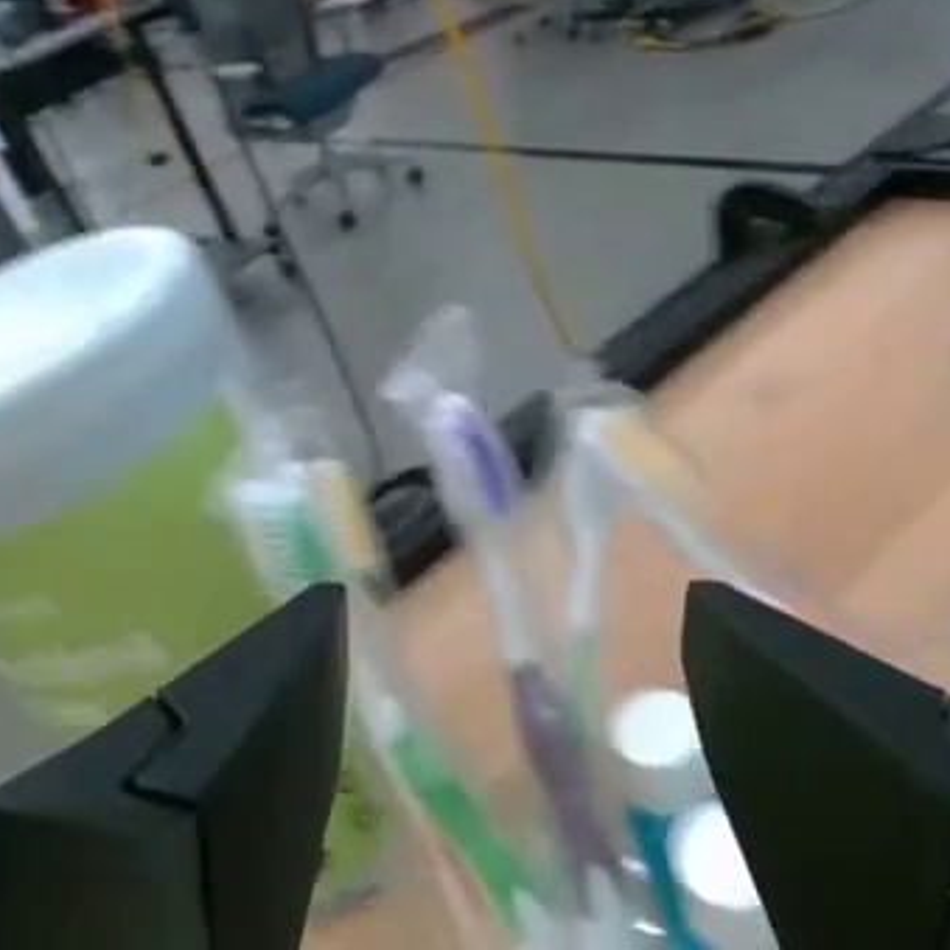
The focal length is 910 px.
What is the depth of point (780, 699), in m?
0.082
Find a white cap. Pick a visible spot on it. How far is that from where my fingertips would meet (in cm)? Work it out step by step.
Where the fingertips would meet: pixel (511, 613), depth ≈ 11.0 cm
White cap: pixel (654, 735), depth ≈ 21.0 cm
Ahead = object depth − fingertip depth = 21.0 − 11.0 = 10.0 cm
Right of the fingertips ≈ 4.2 cm
Down from the fingertips ≈ 4.6 cm
Straight-line distance = √(ahead² + right² + down²) = √(10.0² + 4.2² + 4.6²) = 11.8 cm
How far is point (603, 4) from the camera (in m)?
4.642
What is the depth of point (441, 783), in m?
0.213
